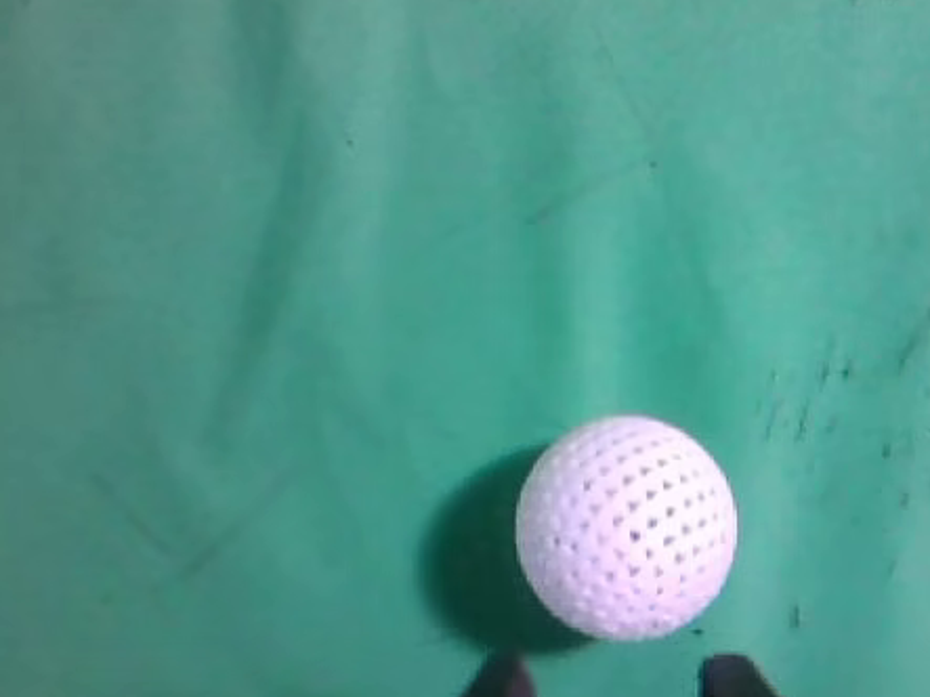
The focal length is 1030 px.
Edge to edge, how wide is the ball? Use inches.
Answer:
roughly 1.6 inches
distance from camera to the ball? Use inches.
Answer:
roughly 6.8 inches
